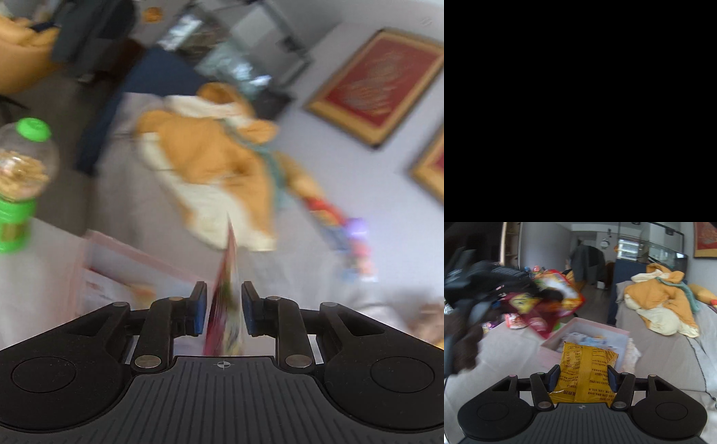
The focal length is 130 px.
<question>Does the red label near (x=516, y=321) appear deeper in the image than the surface at (x=607, y=301)? (yes/no)</question>
<answer>No</answer>
<question>From the camera's point of view, is the surface at (x=595, y=319) or the pink box near (x=597, y=326) farther away? Reply in plain English.</question>
<answer>From the camera's viewpoint, the farther of the pink box near (x=597, y=326) and the surface at (x=595, y=319) is the surface at (x=595, y=319).</answer>
<question>Depth of the surface at (x=560, y=233) from the viewer? No need to be exact. Reply in plain English.</question>
<answer>The estimated depth of the surface at (x=560, y=233) from the camera is 3292 millimeters.</answer>
<question>The surface at (x=622, y=305) is how far from the camera? No need to be exact. Reply in plain English.</question>
<answer>The range from the camera to the surface at (x=622, y=305) is 1192 millimeters.</answer>
<question>Estimate the camera's range to the surface at (x=534, y=339). No need to be exact. Reply in plain English.</question>
<answer>The distance from the camera to the surface at (x=534, y=339) is 430 millimeters.</answer>
<question>Which is the more distant of the surface at (x=647, y=376) and the surface at (x=584, y=229)? Reply in plain English.</question>
<answer>Out of the surface at (x=647, y=376) and the surface at (x=584, y=229), the one further from the camera is the surface at (x=584, y=229).</answer>
<question>How far off is the pink box near (x=597, y=326) from the red label near (x=516, y=321)? No need to be exact. Reply in plain English.</question>
<answer>Between the red label near (x=516, y=321) and the pink box near (x=597, y=326), the distance is 318 millimeters.</answer>
